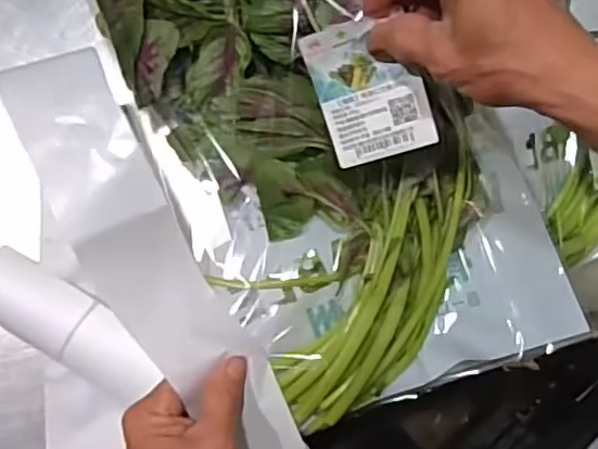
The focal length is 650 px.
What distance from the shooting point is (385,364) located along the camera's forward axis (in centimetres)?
44.5

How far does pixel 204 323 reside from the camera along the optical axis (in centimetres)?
43.8

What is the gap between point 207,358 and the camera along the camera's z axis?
0.42m

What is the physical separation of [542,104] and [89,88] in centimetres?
28.0

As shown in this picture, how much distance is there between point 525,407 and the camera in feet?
2.76

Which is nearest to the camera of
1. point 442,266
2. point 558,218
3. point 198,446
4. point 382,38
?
point 382,38

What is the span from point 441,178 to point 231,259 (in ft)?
0.51

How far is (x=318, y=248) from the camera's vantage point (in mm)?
463

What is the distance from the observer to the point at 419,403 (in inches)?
50.04

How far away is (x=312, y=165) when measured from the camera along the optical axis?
1.447 ft

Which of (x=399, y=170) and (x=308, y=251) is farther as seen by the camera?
(x=308, y=251)

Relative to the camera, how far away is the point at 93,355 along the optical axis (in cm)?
50.0

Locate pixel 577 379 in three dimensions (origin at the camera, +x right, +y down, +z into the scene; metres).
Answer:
(0.353, 0.196, 0.796)

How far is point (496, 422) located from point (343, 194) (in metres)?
0.58

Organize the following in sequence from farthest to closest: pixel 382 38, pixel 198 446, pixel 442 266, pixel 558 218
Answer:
pixel 558 218
pixel 442 266
pixel 198 446
pixel 382 38

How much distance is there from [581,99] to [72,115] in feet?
0.99

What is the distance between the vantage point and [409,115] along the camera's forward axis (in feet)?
1.19

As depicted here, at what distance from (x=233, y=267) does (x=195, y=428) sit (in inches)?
4.51

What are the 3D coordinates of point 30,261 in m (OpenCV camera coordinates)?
(-0.200, 0.028, 0.512)

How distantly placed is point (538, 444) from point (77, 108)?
61.3 cm

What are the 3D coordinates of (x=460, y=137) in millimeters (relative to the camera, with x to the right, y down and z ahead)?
(106, -57, 415)

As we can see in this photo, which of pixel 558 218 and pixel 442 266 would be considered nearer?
pixel 442 266
